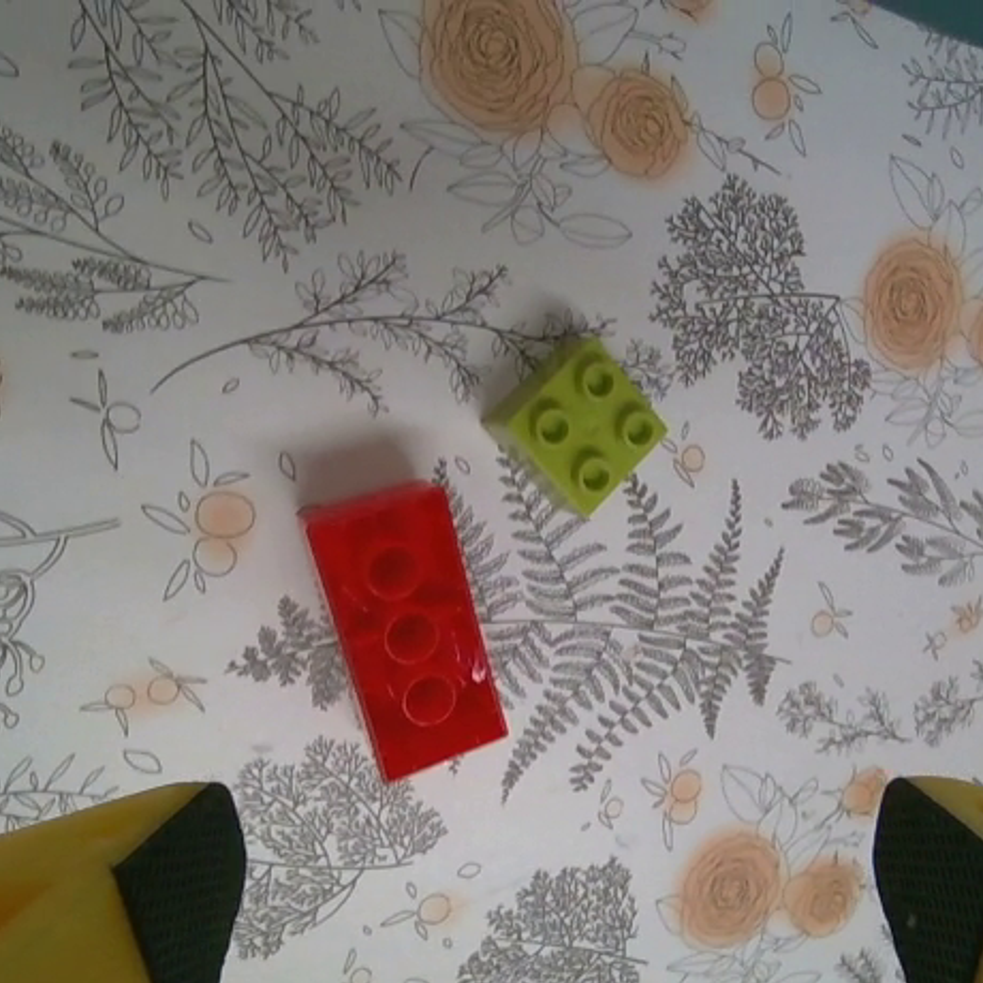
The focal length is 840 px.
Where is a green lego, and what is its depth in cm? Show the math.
Position in the image: (580, 422)
Edge pixels: (533, 376), (630, 473)
Apparent size = sqrt((630 - 533)^2 + (473 - 376)^2) = 137 px
Physical size: about 3.4 cm
Distance from the camera = focal length * physical size / apparent size = 840 * 3.4 / 137 = 20.8 cm
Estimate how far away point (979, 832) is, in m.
0.074
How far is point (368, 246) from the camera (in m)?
0.196
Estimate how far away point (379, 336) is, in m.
0.200
